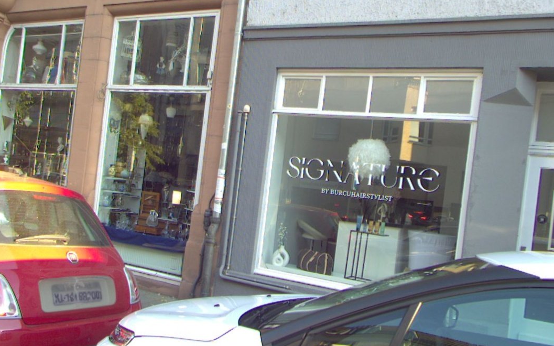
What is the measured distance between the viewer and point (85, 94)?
785 cm

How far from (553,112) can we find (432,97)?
127 cm

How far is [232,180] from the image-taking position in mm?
6680

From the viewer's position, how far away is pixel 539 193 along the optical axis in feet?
19.4

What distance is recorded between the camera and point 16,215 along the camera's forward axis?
10.3 feet

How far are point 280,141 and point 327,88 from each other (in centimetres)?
95

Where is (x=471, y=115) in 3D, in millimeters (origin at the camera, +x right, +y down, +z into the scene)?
(2064, -586, 5801)

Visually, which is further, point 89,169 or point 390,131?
point 390,131

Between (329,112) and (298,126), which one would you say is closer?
(329,112)

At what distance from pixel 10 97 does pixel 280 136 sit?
5433mm

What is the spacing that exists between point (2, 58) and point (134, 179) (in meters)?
3.44

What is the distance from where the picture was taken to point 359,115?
623 cm

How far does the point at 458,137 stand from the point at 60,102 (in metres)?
11.3

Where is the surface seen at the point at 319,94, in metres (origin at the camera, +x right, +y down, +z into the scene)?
(0.51, -0.92, 6.48)

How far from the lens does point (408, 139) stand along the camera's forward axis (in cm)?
1041

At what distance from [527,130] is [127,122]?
6015 mm

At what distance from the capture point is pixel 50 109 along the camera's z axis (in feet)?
40.3

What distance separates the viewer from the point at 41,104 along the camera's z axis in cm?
1487

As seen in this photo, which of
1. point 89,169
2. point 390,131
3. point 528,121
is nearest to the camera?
point 528,121

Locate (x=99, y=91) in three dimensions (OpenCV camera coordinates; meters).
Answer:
(-2.74, -1.21, 7.81)

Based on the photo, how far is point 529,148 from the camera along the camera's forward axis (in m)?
5.59

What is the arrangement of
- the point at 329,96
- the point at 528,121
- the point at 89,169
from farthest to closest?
the point at 89,169
the point at 329,96
the point at 528,121

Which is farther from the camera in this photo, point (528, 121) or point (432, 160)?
point (432, 160)
